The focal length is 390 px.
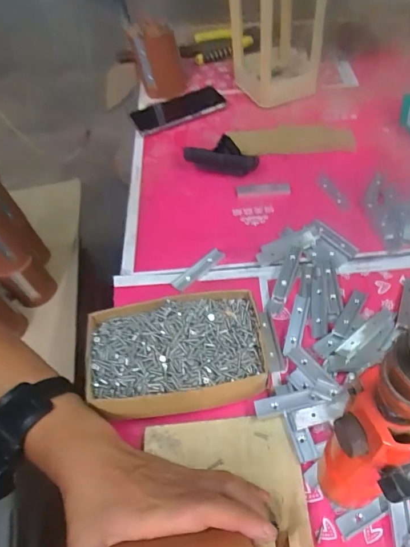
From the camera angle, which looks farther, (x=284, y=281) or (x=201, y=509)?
(x=284, y=281)

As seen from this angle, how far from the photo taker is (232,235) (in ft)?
1.805

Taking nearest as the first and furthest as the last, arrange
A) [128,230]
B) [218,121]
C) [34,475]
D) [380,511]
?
[380,511]
[34,475]
[128,230]
[218,121]

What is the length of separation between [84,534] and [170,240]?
1.277 feet

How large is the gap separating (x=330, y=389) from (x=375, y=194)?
333 mm

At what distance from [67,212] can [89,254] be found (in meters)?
0.597

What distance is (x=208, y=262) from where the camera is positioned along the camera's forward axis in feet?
1.684

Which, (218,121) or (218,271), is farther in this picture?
(218,121)

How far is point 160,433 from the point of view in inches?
14.84

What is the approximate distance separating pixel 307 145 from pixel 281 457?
50.8 centimetres

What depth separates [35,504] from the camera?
0.422 meters

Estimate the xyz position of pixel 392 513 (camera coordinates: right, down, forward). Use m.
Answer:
(0.163, 0.210, 0.300)

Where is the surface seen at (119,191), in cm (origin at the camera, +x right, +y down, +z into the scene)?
(-28.9, -28.2, 150.3)

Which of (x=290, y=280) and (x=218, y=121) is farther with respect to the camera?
(x=218, y=121)

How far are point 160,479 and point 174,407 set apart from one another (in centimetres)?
7.5

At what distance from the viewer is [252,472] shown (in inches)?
13.51

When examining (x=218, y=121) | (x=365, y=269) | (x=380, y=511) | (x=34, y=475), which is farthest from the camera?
(x=218, y=121)

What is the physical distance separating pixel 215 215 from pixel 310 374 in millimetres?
284

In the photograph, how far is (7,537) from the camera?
0.409 meters

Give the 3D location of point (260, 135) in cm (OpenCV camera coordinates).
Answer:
(9.8, -22.5, 66.9)

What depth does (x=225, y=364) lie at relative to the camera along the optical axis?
14.57 inches

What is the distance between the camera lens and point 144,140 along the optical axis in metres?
0.689

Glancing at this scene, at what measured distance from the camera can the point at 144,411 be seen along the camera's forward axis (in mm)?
361
